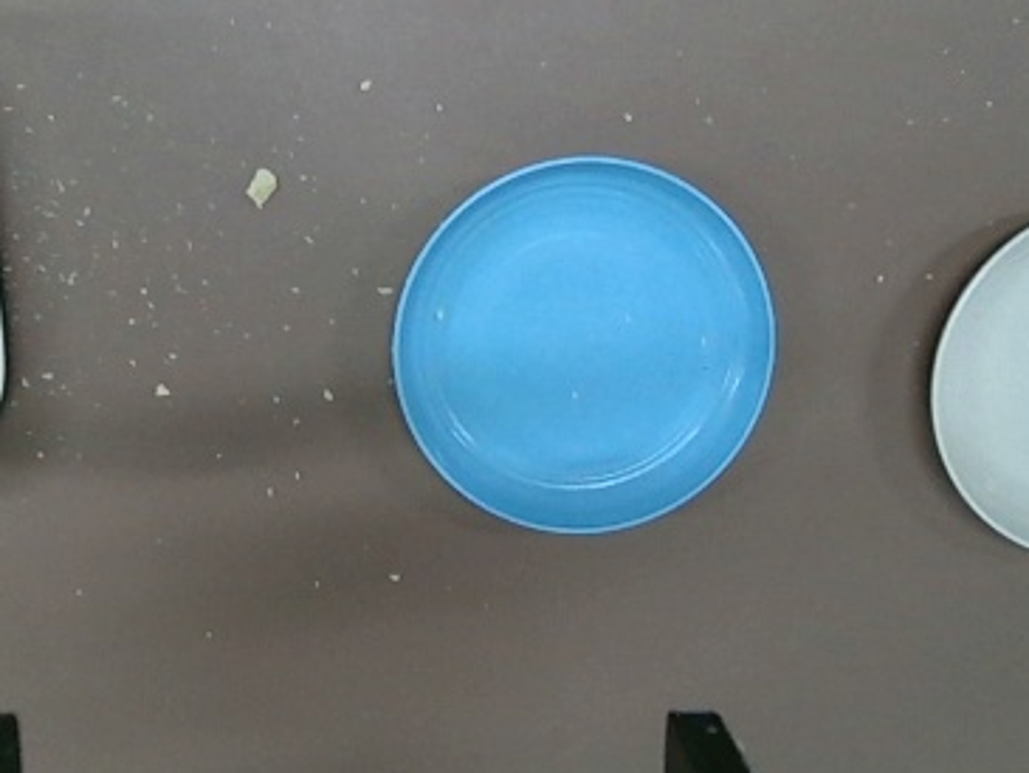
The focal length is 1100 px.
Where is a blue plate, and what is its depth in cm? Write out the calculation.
Position in the image: (584, 331)
Edge pixels: (393, 345), (773, 345)
Span in pixels = 773 - 393 = 380 px
Real span ≈ 19.9 cm
Distance = focal length × real span / span in pixels = 1100 × 19.9 / 380 = 57.6 cm
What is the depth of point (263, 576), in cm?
60.6
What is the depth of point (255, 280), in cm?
57.9
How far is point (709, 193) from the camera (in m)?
0.577
